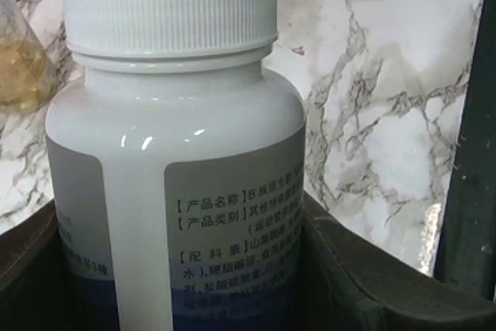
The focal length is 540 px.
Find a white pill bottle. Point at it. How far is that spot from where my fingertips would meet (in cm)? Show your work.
Where the fingertips would meet: pixel (190, 199), depth ≈ 14.9 cm
White pill bottle: pixel (177, 138), depth ≈ 8.3 cm
Forward = object depth − fingertip depth = 8.3 − 14.9 = -6.6 cm
Right of the fingertips ≈ 0.1 cm
Down from the fingertips ≈ -1.8 cm
Straight-line distance = √(forward² + right² + down²) = √((-6.6)² + 0.1² + (-1.8)²) = 6.8 cm
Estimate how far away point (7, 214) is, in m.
0.323
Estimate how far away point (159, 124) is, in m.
0.084
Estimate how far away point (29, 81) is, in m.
0.333
